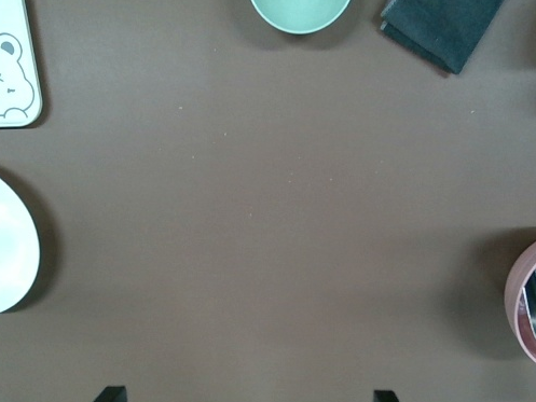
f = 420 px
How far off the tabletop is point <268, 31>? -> 0.0cm.
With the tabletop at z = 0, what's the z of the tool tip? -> 42.3cm.
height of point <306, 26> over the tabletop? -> 2.2cm.
